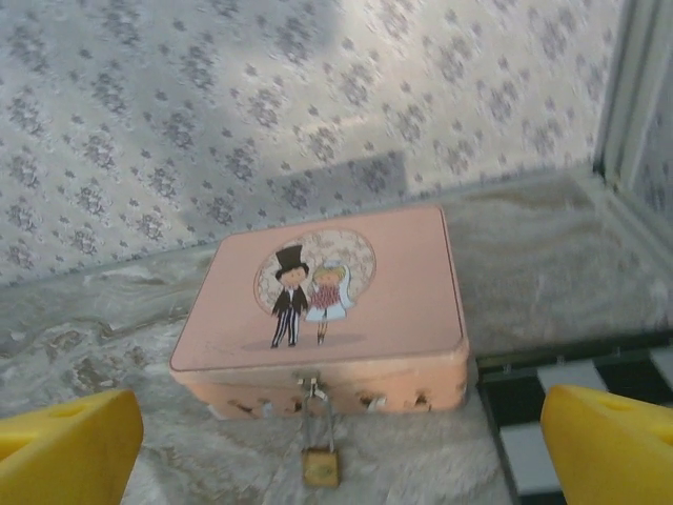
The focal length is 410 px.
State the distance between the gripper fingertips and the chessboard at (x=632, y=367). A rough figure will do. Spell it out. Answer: twenty-nine centimetres
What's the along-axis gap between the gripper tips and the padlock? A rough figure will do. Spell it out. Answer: fifteen centimetres
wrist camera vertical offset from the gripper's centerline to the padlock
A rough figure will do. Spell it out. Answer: twenty-one centimetres down
